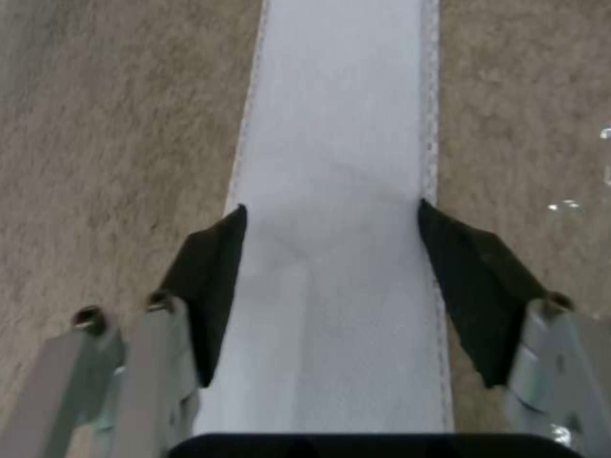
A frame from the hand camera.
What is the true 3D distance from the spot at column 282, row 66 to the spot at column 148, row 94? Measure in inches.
Somewhere around 2.8 inches.
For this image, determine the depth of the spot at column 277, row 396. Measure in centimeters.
Depth: 13.5 centimeters.
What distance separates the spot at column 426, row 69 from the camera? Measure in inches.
That's 5.7 inches.
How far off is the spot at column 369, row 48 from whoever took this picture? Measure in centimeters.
15.2 centimeters from the camera.
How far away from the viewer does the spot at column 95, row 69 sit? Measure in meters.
Looks like 0.174 meters.
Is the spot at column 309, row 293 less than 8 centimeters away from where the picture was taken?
no
